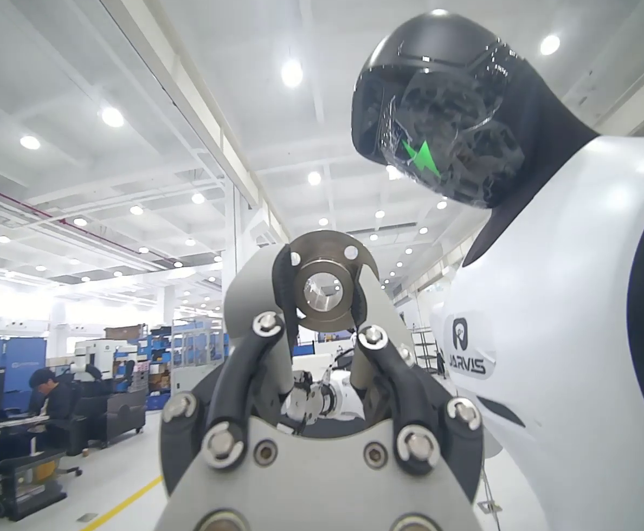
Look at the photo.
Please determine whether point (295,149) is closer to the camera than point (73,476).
No.
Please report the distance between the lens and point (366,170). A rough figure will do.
16 ft.
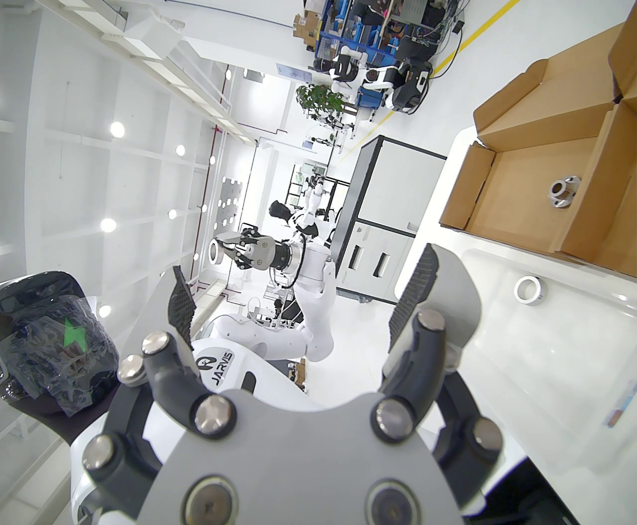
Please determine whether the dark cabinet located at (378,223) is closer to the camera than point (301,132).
Yes.
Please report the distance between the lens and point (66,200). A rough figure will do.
9 ft.
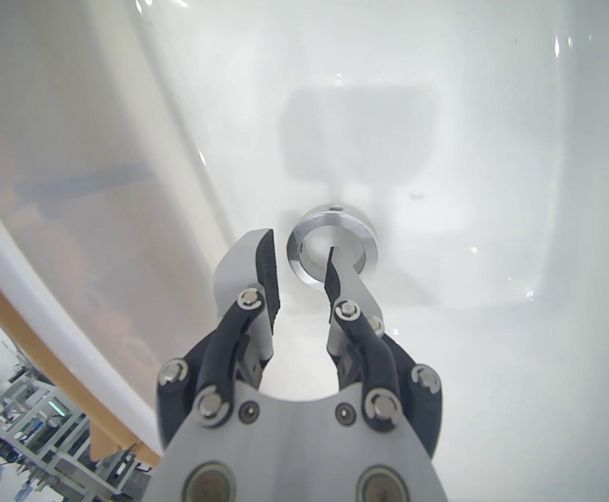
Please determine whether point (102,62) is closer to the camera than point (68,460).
Yes.
